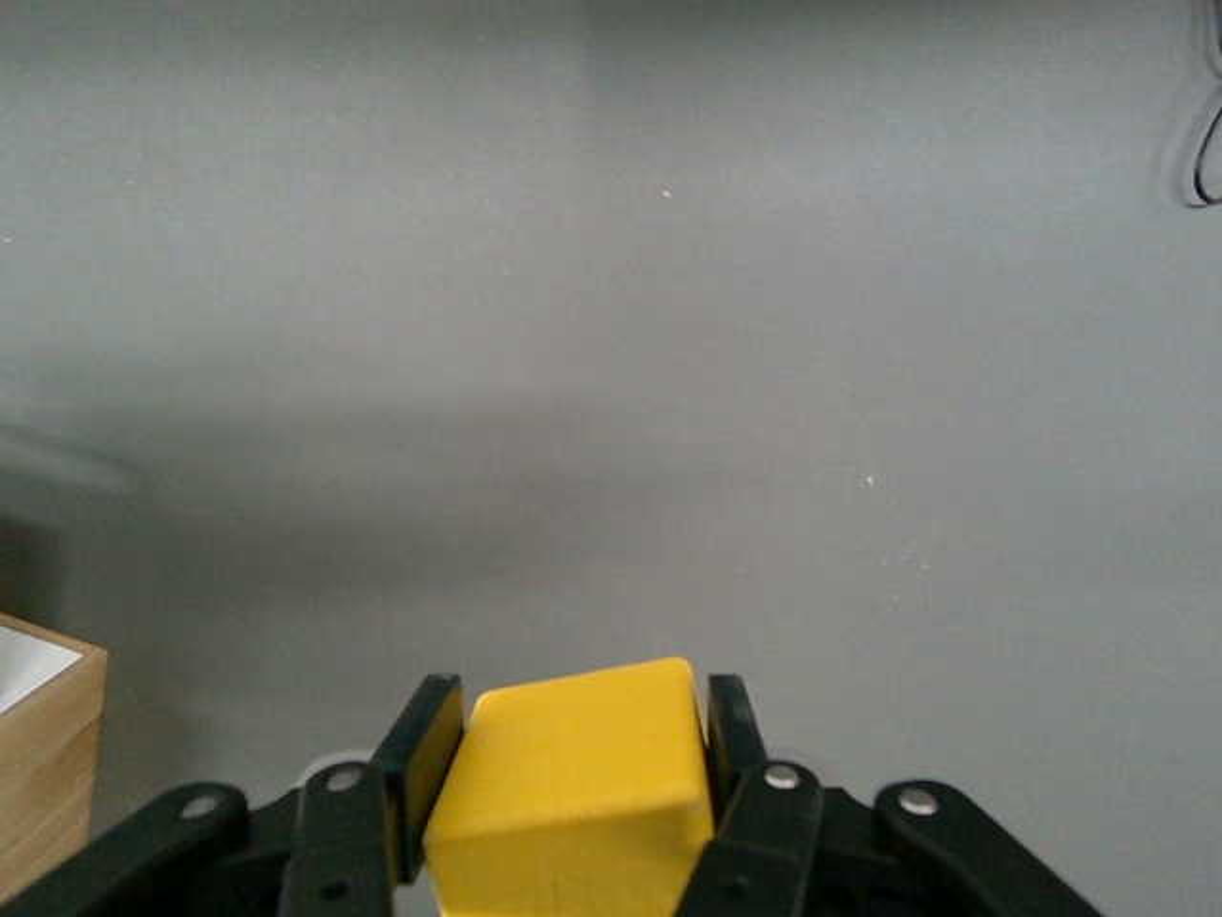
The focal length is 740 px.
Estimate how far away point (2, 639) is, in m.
0.668
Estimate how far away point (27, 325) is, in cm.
59.2
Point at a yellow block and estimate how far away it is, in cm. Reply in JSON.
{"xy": [569, 812], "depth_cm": 12.2}
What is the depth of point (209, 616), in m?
0.664
